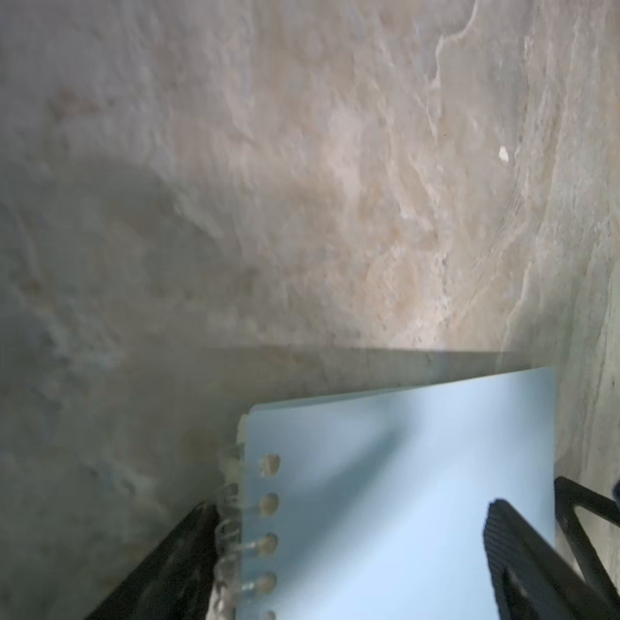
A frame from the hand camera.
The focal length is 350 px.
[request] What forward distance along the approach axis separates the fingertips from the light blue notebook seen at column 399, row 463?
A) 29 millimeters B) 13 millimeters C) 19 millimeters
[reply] A
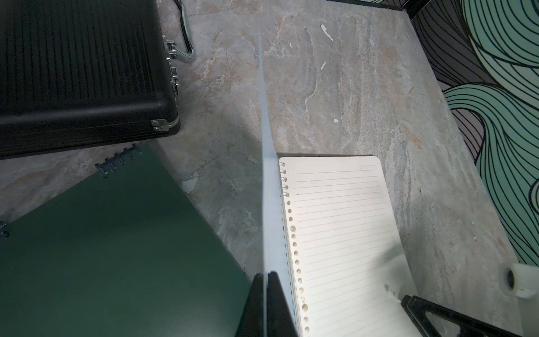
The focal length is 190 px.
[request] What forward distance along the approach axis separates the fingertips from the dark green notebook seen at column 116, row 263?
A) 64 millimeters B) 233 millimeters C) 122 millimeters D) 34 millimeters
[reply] A
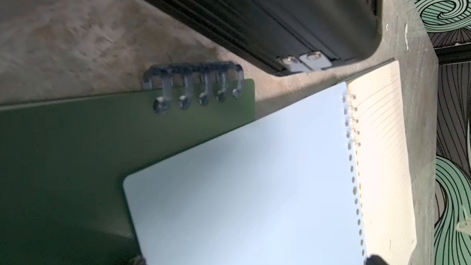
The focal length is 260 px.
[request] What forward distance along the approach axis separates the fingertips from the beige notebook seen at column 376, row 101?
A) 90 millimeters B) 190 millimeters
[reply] B
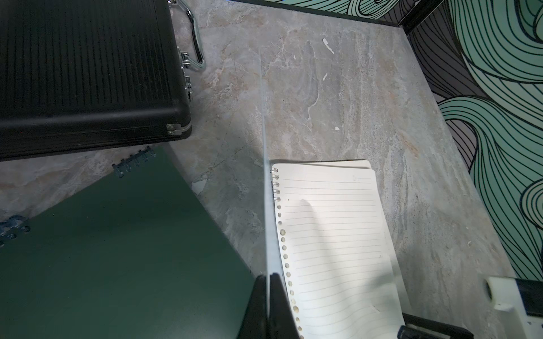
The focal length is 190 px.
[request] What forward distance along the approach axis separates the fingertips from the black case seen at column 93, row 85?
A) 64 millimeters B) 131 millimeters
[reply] B
